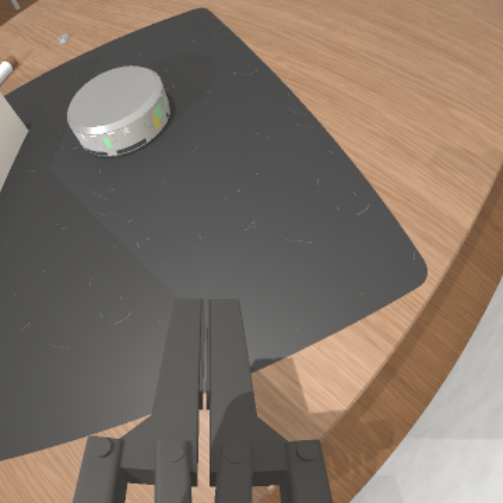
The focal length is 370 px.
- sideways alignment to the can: Left 6.9cm.
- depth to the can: 26.7cm.
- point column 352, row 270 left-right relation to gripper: Right.
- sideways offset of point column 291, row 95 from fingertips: Right 6.9cm.
